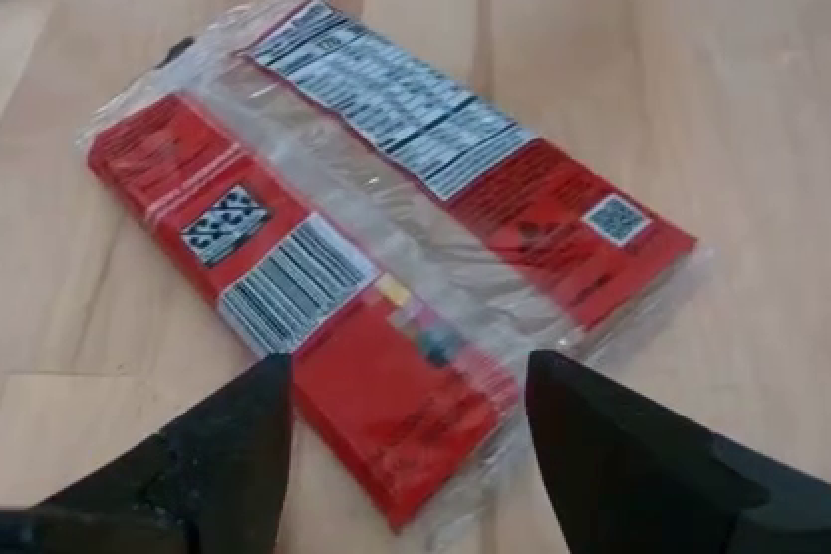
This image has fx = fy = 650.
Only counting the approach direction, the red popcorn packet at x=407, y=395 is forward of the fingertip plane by 3.1 cm.
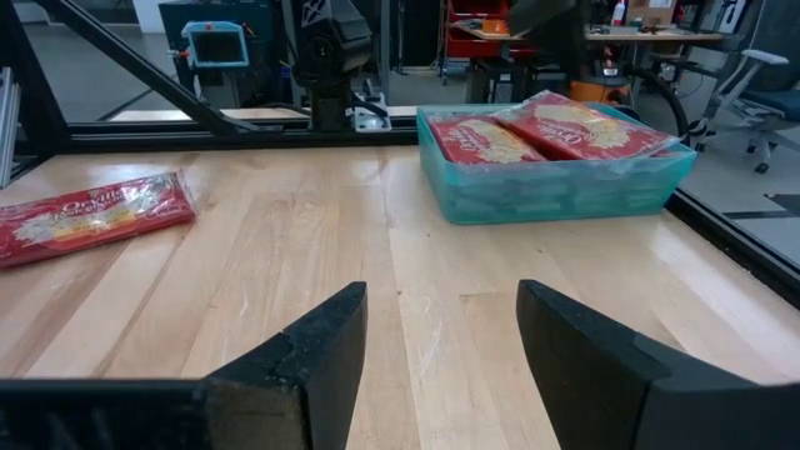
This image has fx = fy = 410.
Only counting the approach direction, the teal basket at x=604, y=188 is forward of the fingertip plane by 28.0 cm.
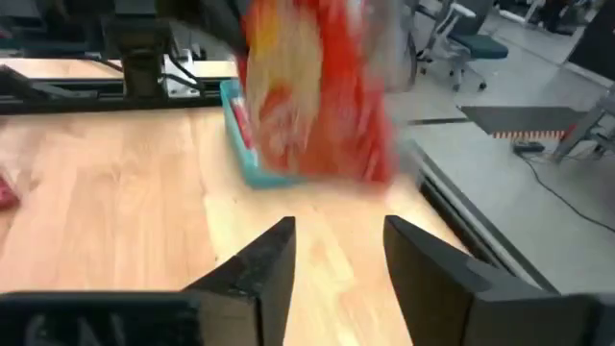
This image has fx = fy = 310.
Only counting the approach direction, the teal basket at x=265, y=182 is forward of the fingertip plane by 28.0 cm.
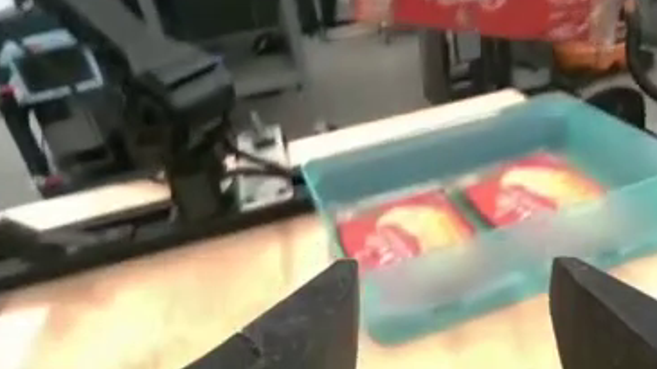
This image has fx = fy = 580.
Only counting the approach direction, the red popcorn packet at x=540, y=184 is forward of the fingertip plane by 35.3 cm.
